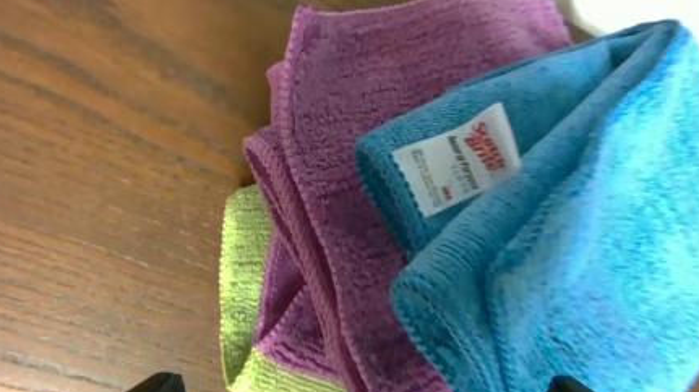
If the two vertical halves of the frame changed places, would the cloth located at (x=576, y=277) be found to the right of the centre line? no
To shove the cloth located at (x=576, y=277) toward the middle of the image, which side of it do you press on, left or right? right
